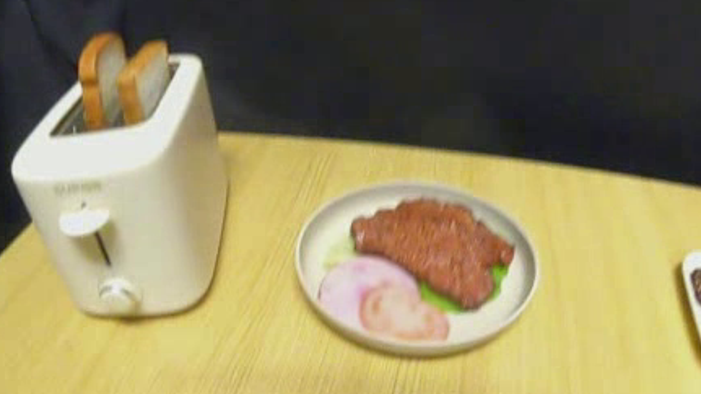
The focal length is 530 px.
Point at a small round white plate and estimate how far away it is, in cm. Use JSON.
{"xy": [478, 323], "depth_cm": 39.1}
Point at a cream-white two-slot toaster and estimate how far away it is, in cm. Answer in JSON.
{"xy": [124, 184], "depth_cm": 33.1}
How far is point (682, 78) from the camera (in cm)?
45.7
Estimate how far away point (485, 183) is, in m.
0.544
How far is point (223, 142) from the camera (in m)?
0.648
